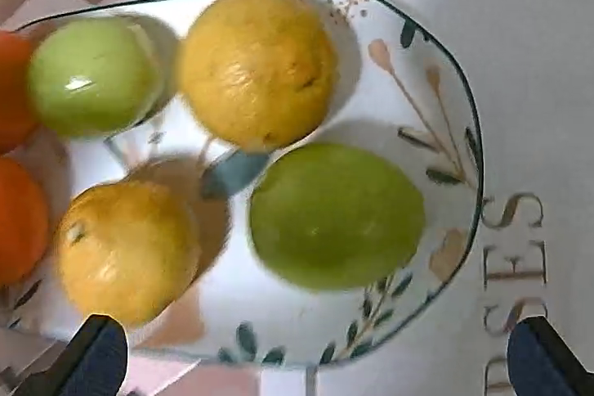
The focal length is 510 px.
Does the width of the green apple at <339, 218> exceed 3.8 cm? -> yes
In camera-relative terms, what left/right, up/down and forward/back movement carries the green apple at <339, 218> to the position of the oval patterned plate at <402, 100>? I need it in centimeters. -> right: 2.9 cm, then up: 4.5 cm, then forward: 4.8 cm
